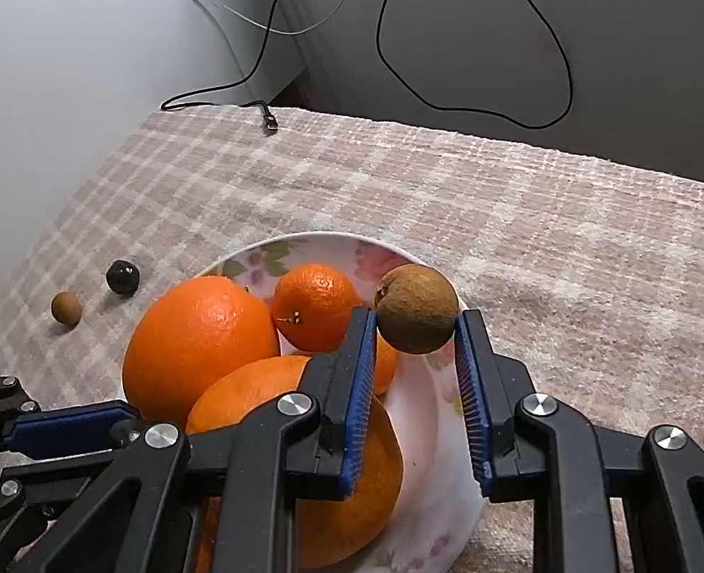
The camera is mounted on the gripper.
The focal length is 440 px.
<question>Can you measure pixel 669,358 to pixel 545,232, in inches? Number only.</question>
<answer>4</answer>
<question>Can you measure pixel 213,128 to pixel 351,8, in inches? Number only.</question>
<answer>11</answer>
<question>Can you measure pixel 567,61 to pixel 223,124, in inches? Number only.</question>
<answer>15</answer>
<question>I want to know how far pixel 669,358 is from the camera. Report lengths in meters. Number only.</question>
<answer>0.15</answer>
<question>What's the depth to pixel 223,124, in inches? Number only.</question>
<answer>15</answer>
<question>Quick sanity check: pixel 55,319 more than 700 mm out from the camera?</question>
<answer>nope</answer>
